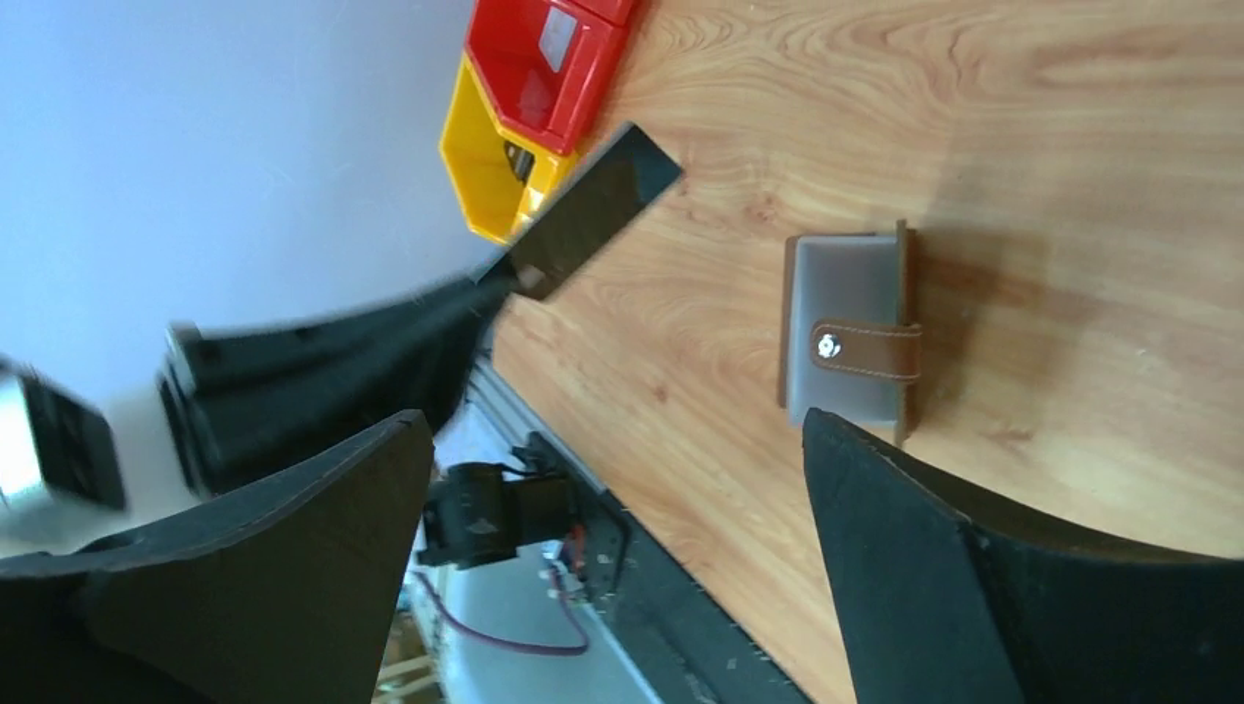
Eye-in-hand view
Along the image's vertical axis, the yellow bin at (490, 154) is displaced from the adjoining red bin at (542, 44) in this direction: down.
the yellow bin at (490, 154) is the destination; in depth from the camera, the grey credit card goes farther
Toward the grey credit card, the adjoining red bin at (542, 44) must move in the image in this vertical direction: down.
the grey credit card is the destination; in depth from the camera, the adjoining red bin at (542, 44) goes closer
